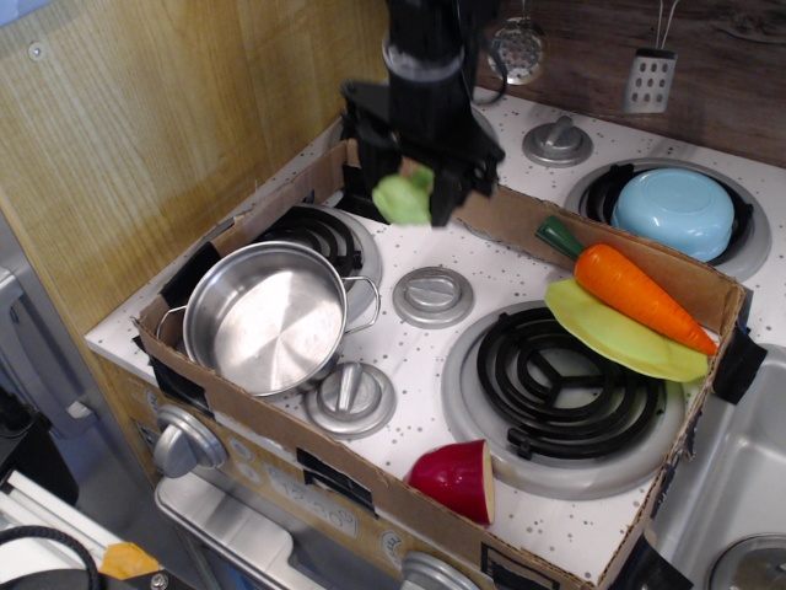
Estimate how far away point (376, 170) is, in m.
0.440
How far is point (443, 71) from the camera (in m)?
0.357
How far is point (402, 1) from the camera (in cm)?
33.9
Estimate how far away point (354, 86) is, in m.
0.418
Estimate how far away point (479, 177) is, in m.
0.405
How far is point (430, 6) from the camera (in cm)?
33.2
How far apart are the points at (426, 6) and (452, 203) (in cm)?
11.6
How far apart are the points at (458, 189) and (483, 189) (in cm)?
1.3
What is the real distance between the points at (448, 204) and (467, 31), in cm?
10.2
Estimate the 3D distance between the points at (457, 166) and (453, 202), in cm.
2.2
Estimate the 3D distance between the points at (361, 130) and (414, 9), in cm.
9.4
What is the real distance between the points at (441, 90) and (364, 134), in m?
0.062
